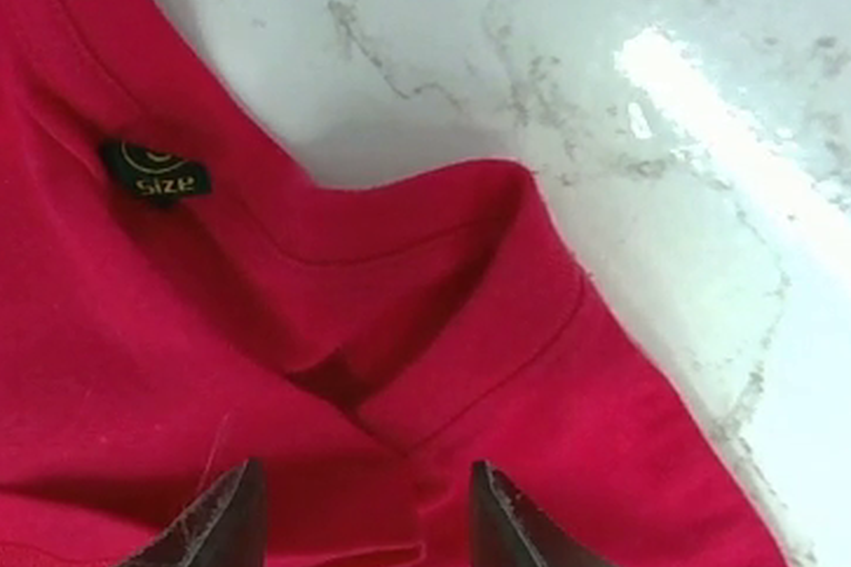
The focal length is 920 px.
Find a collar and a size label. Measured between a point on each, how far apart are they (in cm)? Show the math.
Collar: at (334, 254), depth ≈ 17.0 cm
Size label: at (155, 174), depth ≈ 16.6 cm
Difference in the image plane ≈ 3.5 cm
Depth difference = 17.0 − 16.6 = 0.4 cm
Straight-line distance = √(difference in the image plane² + depth difference²) = √(3.5² + 0.4²) = 3.5 cm
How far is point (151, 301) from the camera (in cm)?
17.1
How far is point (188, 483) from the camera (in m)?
0.19
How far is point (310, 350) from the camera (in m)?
0.18
